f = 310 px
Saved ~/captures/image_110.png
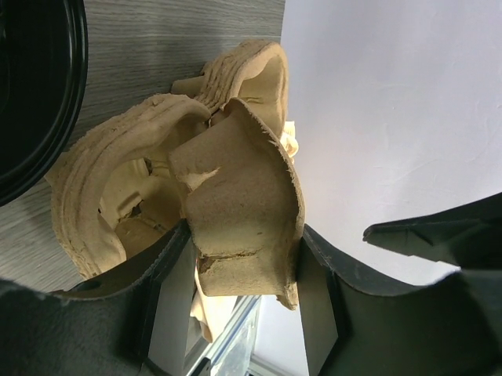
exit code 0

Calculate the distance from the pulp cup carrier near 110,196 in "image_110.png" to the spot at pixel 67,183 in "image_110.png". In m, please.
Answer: 0.054
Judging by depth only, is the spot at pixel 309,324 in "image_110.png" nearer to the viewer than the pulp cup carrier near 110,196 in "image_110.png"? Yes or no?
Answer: Yes
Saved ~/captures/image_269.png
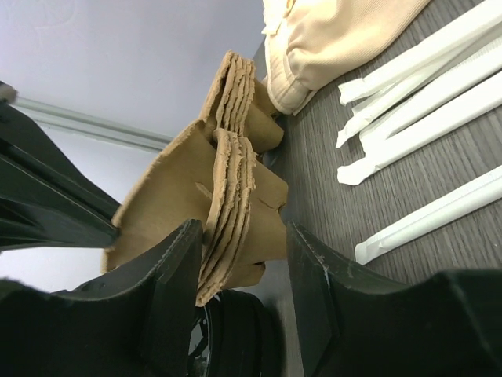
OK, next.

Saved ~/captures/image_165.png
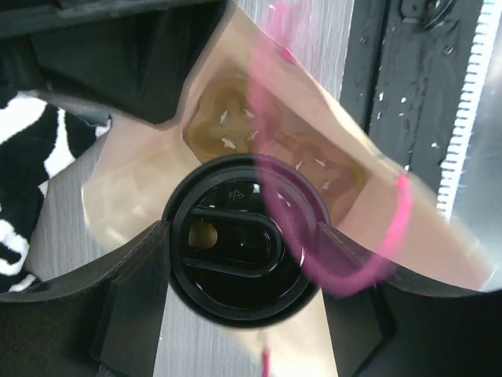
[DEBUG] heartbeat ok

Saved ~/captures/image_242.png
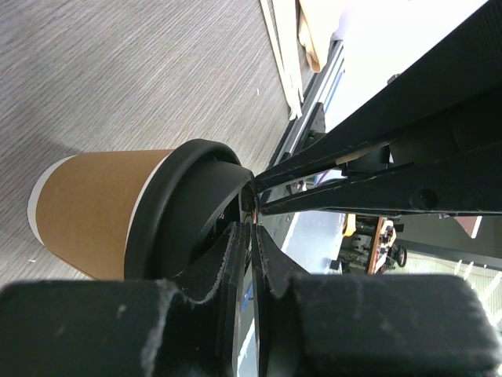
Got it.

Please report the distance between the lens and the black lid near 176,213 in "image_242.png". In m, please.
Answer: 0.113
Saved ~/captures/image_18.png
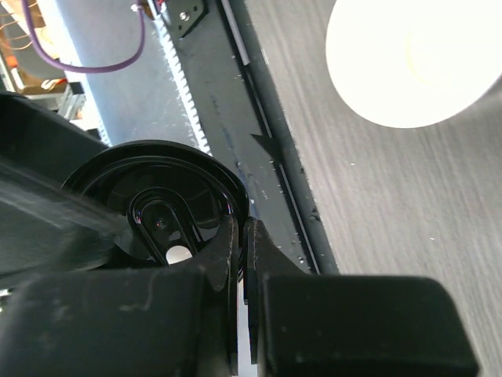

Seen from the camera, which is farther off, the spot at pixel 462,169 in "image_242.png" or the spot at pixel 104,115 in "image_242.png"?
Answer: spot at pixel 104,115 in "image_242.png"
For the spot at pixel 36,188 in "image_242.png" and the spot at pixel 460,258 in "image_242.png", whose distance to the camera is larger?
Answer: spot at pixel 460,258 in "image_242.png"
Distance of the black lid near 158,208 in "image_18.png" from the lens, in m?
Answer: 0.154
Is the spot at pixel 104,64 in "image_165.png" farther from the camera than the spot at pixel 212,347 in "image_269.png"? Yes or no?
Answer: No
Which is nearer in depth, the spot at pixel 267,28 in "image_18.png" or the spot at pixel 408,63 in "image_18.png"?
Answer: spot at pixel 408,63 in "image_18.png"
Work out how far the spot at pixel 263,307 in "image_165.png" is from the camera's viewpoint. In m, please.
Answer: 0.144
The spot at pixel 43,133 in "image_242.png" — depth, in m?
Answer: 0.162
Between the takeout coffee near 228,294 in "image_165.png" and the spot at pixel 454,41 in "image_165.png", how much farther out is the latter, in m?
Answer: 0.220
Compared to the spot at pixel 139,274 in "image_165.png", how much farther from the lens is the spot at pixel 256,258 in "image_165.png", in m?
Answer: 0.057
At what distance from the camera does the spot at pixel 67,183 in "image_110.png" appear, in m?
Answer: 0.129
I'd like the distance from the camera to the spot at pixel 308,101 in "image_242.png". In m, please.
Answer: 0.542
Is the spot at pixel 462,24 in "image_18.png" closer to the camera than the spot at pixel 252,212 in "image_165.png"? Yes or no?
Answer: No
